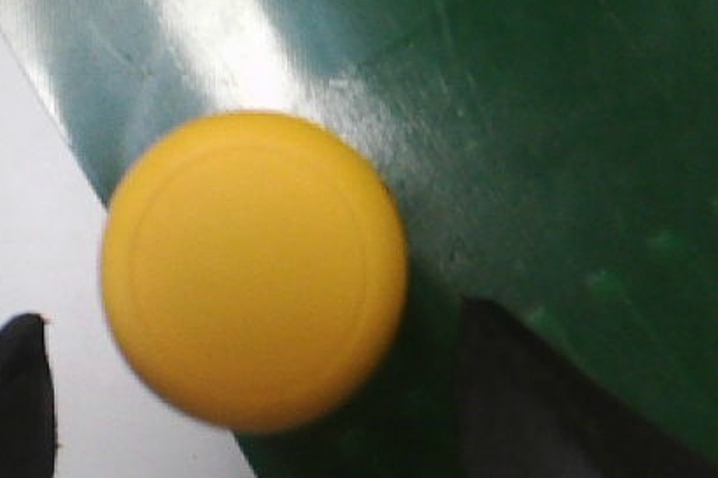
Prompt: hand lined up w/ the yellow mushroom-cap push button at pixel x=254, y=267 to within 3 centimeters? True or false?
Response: True

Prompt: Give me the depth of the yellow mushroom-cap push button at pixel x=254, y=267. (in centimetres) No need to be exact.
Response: About 11 centimeters

